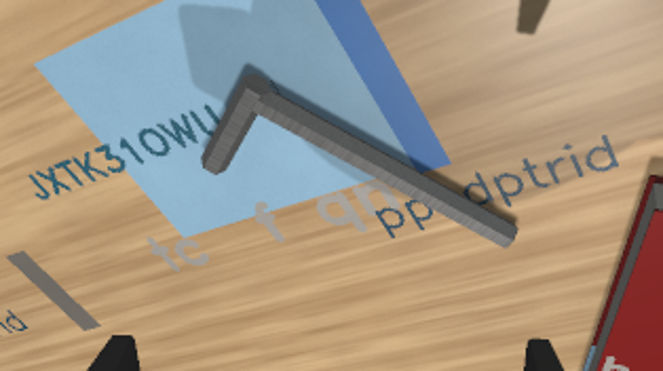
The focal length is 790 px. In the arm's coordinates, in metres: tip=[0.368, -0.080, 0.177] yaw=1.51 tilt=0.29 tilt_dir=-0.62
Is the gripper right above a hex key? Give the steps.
Hex key: at (347, 150)
Where the gripper would land: (394, 118)
Offset right in the picture ~ -0.012 m
Offset up in the picture ~ -0.007 m
Picture right, in the arm's axes = (cos(yaw), sin(yaw)) = (cos(1.51), sin(1.51)) = (0.061, 0.998)
Picture up, in the arm's axes = (-sin(yaw), cos(yaw)) = (-0.998, 0.061)
Move = offset right * picture right + offset up * picture up = -0.012 * (0.061, 0.998) + (-0.007) * (-0.998, 0.061) = (0.006, -0.012) m
New position = tip + move = (0.368, -0.080) + (0.006, -0.012) = (0.374, -0.092) m
Distance to move = sqrt(0.006**2 + (-0.012)**2) = 0.013 m
Lined up (within 0.02 m)? 0.013 < 0.02, so yes
